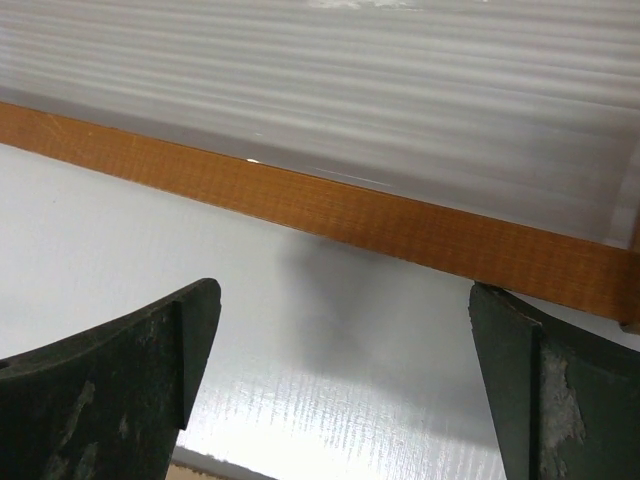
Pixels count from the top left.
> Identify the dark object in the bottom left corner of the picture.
It is one of the gripper's fingers, dark with a worn, scuffed surface.
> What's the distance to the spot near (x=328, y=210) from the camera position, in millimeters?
Its depth is about 144 mm.
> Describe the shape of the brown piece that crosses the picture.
It is a long, straight, narrow strip.
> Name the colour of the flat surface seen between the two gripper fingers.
It is white or light grey.
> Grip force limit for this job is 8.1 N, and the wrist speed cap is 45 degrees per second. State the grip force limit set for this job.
8.1 N
